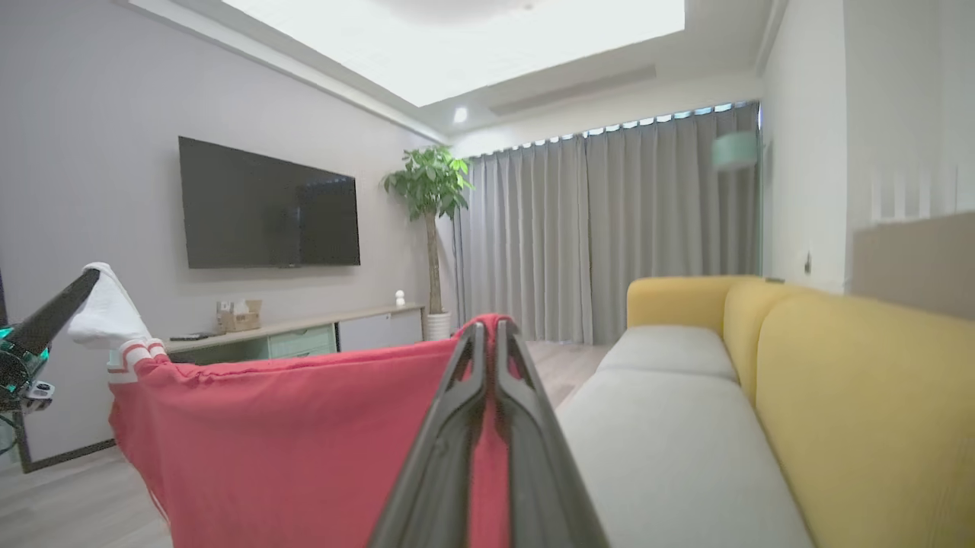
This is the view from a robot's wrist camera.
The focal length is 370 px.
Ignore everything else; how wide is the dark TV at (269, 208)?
0.71 metres
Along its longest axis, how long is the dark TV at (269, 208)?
1.19 metres
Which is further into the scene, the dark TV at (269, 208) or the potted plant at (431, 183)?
the potted plant
